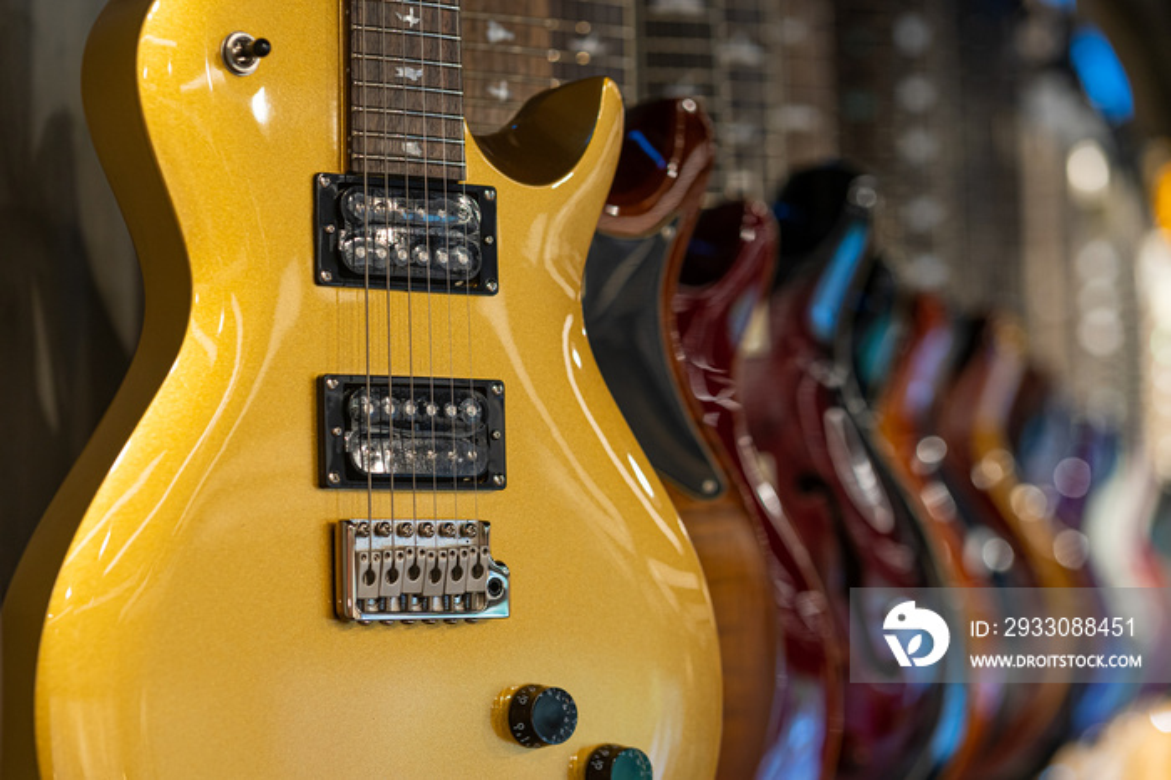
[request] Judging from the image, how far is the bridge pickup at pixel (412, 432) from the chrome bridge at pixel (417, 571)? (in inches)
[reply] 2.8
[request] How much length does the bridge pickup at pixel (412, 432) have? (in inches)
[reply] 3.5
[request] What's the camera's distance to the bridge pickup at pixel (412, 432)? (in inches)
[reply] 44.4
